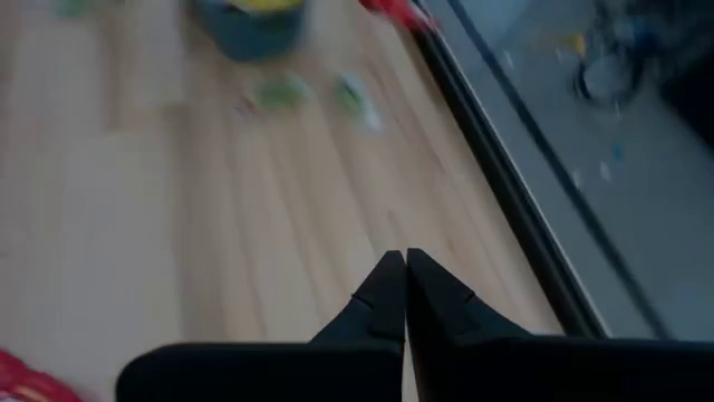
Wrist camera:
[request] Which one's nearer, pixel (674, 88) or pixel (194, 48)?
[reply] pixel (194, 48)
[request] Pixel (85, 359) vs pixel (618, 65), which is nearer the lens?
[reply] pixel (85, 359)
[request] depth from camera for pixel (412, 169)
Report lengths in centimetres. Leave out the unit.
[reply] 33.4
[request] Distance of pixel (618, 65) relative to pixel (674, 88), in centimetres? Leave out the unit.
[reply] 28.3
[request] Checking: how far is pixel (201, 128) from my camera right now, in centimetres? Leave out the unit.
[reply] 31.1
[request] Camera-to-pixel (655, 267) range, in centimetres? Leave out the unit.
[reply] 136.2
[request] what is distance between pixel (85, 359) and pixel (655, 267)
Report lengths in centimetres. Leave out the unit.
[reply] 172.7
